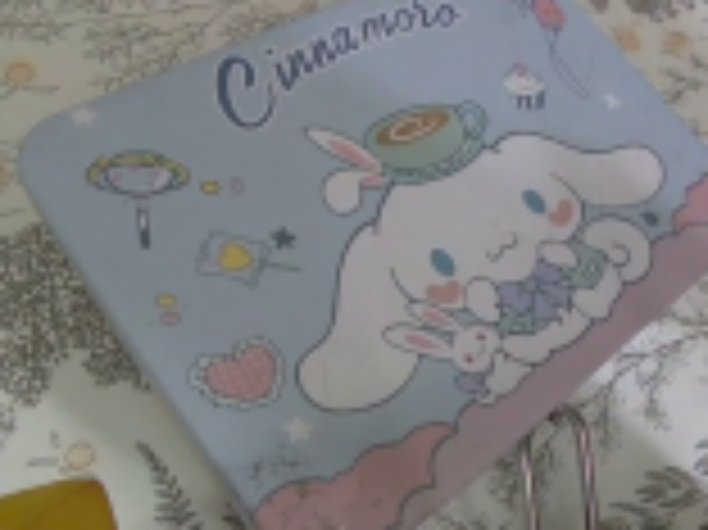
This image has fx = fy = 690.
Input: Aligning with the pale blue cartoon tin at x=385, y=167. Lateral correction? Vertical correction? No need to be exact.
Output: 2 centimetres left / 1 centimetre up
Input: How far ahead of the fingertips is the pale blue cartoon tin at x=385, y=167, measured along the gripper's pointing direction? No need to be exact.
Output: 11 centimetres
